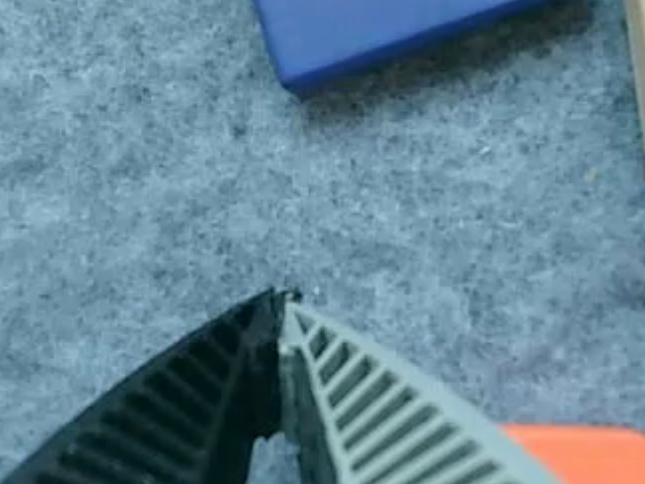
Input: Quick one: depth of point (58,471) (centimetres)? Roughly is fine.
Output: About 9 centimetres.
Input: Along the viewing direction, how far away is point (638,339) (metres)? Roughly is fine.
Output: About 0.13 metres.
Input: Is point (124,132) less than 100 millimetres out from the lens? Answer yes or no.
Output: no
